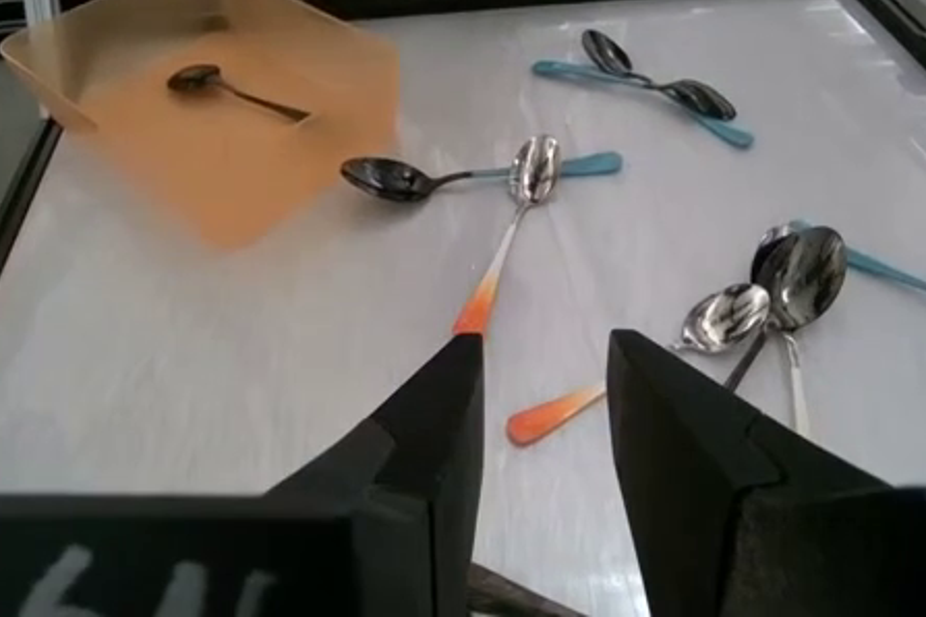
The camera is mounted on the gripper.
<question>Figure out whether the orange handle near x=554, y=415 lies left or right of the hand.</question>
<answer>Going by the photo, right.</answer>
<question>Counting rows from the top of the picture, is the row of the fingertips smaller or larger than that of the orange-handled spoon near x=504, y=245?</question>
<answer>The row number is larger for the fingertips.</answer>
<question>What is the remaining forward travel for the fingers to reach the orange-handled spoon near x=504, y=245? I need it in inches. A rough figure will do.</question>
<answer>Roughly 13 inches.</answer>
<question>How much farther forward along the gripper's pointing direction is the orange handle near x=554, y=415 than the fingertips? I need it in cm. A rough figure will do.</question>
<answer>Roughly 21 centimeters.</answer>
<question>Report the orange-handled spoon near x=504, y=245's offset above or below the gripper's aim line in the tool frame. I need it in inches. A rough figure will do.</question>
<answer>It's 4 inches down.</answer>
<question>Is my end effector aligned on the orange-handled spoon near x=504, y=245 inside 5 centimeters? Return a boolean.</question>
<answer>false</answer>
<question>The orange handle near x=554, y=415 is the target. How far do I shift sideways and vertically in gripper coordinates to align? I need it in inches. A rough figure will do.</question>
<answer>Go 1 inch right and 6 inches down.</answer>
